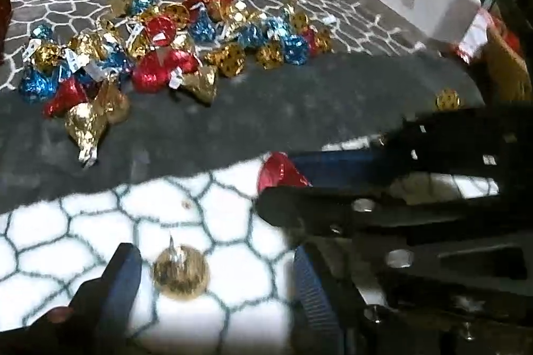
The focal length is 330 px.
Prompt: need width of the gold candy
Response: 0.022m.

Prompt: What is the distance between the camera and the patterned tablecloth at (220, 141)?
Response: 0.167m.

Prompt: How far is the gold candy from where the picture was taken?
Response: 0.118m.

